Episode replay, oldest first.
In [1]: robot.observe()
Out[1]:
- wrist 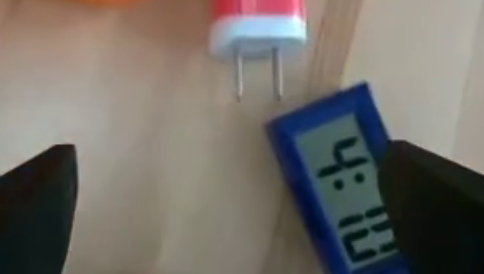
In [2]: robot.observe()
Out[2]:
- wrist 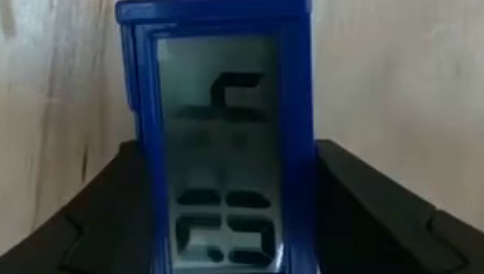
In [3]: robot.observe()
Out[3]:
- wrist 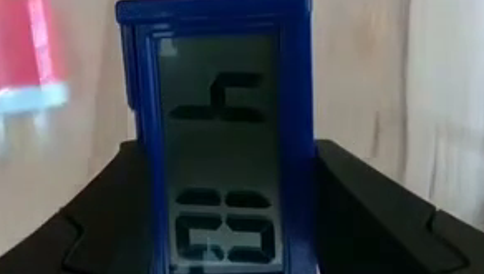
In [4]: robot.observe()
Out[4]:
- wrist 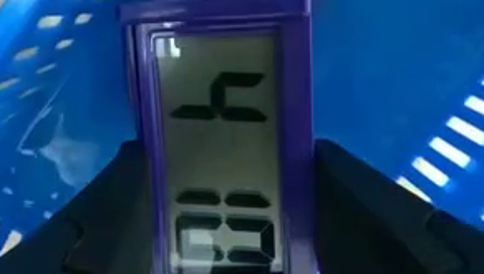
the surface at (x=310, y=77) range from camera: 100 mm
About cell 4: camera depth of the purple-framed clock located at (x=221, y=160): 105 mm
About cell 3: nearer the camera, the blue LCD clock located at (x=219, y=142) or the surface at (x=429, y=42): the blue LCD clock located at (x=219, y=142)
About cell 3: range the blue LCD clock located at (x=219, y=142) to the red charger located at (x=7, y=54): 84 mm
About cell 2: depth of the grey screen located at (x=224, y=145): 105 mm
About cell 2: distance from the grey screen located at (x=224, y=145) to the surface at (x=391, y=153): 49 mm
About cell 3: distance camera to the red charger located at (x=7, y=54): 152 mm
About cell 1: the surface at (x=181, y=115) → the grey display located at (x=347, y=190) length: 63 mm
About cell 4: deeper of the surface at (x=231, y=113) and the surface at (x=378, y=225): the surface at (x=231, y=113)
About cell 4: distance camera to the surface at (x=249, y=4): 95 mm
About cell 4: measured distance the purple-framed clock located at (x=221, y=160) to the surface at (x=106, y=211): 33 mm
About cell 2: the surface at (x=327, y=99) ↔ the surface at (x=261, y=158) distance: 31 mm
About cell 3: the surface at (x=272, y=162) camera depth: 105 mm
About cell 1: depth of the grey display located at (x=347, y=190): 189 mm
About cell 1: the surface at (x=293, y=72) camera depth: 202 mm
